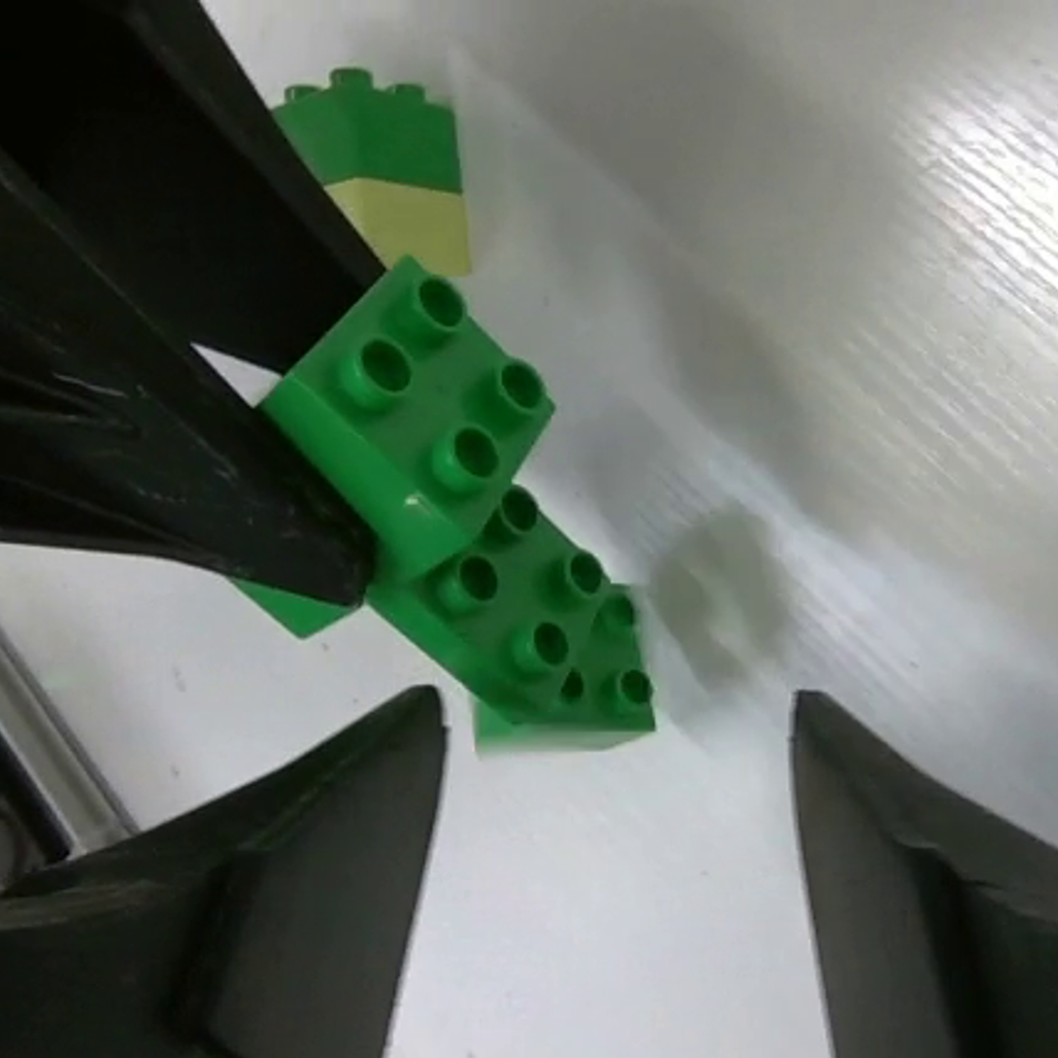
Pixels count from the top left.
From the image, the width of the small dark green lego at (409, 406) is estimated at three centimetres.
Given the small dark green lego at (409, 406) and the long dark green lego at (352, 129), the farther one from the lens is the long dark green lego.
From the small dark green lego at (409, 406) to the long dark green lego at (352, 129) it is eleven centimetres.
